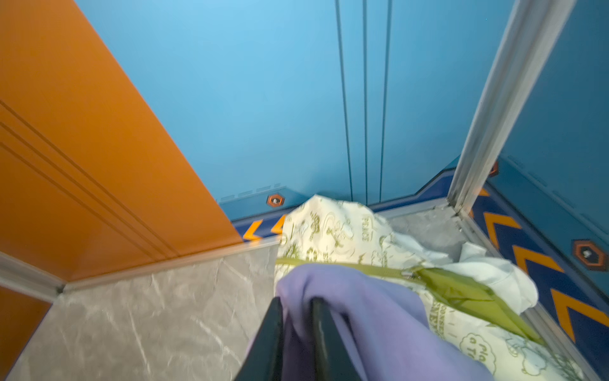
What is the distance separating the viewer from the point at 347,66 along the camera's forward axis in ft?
1.116

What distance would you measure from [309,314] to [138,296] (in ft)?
2.219

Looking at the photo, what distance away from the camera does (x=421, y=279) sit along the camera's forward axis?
0.344 meters

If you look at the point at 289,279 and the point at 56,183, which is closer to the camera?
the point at 289,279

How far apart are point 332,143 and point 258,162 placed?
15.8cm

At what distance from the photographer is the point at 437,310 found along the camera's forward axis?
0.983 ft

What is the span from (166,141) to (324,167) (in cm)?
31.5

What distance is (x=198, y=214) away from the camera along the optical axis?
20.87 inches

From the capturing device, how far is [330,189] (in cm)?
51.6

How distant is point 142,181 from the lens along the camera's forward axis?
0.448 meters

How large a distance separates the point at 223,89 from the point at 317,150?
0.201 metres

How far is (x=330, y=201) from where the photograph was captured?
0.453 metres

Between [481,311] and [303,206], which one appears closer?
[481,311]

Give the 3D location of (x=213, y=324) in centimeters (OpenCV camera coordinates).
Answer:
(-18.4, 28.8, 47.1)

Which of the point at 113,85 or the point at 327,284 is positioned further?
the point at 113,85

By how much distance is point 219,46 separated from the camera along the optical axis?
1.008 feet

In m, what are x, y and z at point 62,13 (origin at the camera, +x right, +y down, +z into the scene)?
(-0.296, -0.202, 0.268)

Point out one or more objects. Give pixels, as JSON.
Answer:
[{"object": "cloth", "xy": [378, 313]}]
